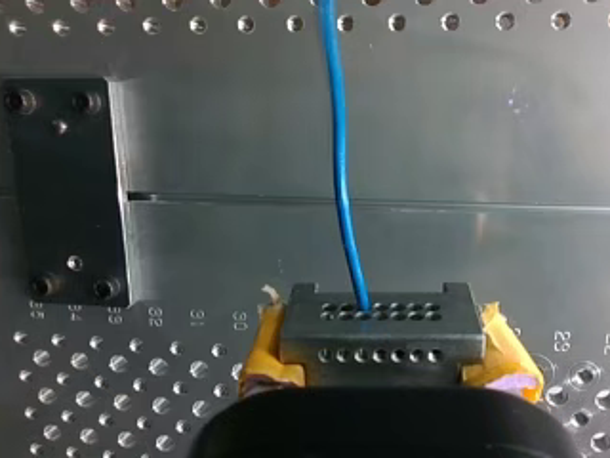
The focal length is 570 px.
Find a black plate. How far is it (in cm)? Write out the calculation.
Pixel: (63, 191)
Opposite edges: (53, 80), (77, 304)
Span in pixels = √((77 - 53)² + (304 - 80)²) = 225 px
Actual span ≈ 9.8 cm
Depth = focal length · actual span / span in pixels = 570 · 9.8 / 225 = 24.8 cm
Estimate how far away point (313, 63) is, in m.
0.227
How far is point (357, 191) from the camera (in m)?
0.237
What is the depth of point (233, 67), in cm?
23.2
